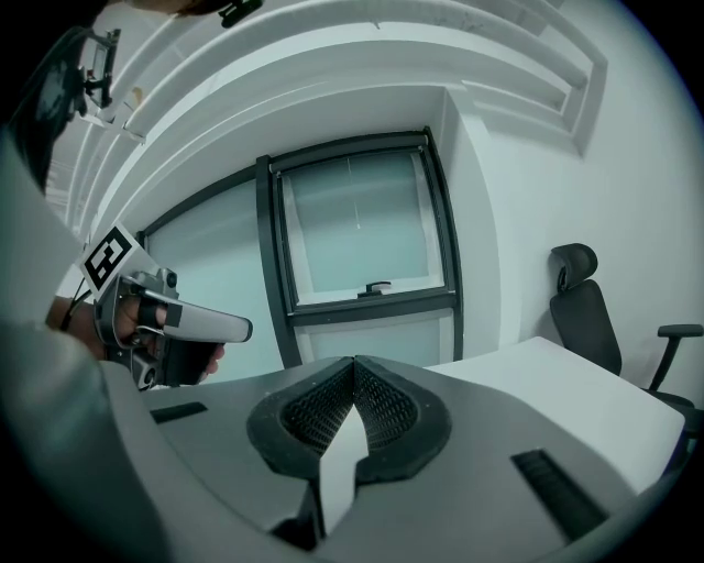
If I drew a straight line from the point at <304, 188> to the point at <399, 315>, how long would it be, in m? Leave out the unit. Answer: 0.804
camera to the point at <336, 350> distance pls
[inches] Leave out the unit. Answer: 34.3
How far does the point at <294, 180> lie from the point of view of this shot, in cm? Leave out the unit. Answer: 78.8
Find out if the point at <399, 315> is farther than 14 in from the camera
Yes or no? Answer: yes
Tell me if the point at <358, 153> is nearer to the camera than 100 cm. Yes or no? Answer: yes
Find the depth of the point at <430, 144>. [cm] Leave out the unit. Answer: 64.1
